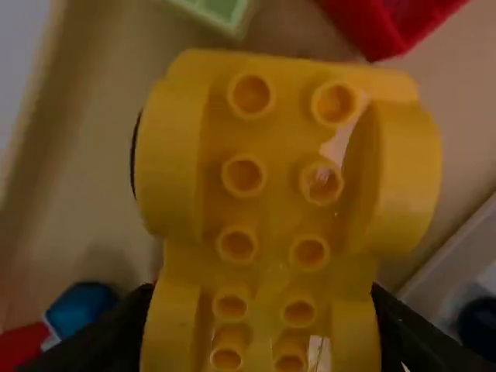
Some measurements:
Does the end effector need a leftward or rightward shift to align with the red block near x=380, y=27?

Looks like right.

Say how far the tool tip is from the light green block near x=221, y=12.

Estimated at 7.8cm.

